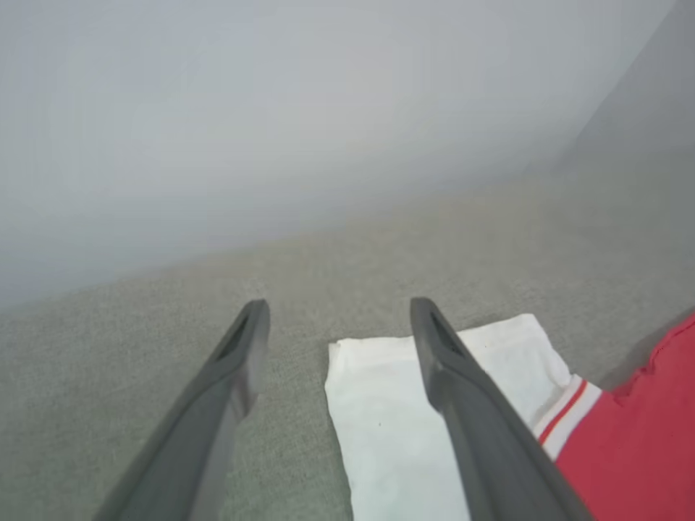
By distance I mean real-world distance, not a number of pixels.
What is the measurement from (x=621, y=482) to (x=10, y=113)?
0.475 meters

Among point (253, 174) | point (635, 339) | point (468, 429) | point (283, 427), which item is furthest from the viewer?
point (253, 174)

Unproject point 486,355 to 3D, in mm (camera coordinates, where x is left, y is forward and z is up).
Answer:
(-95, 245, -65)

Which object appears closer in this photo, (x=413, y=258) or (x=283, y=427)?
(x=283, y=427)

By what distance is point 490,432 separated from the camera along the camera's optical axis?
0.216ft

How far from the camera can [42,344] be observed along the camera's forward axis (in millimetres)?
221

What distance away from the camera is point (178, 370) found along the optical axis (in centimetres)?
22.0

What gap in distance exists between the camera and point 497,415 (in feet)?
0.222

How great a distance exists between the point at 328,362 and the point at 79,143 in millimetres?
266

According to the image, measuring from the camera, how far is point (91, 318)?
0.237 metres

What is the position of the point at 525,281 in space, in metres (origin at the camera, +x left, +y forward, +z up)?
(-0.150, 0.300, -0.018)

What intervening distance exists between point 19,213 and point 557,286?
480 mm

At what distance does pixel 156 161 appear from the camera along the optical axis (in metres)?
0.313

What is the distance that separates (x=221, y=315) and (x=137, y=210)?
179 mm

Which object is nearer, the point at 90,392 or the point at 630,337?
the point at 90,392

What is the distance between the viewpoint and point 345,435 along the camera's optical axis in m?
0.203

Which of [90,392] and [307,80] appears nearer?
[90,392]

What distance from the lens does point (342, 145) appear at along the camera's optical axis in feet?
1.204

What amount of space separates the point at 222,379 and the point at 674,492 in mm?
282

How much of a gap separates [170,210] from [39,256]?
0.141 metres

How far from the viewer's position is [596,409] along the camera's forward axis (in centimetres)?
23.1

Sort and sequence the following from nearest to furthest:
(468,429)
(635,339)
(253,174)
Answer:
(468,429), (635,339), (253,174)

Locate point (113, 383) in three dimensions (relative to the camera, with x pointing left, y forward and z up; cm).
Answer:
(14.1, 21.1, -7.4)
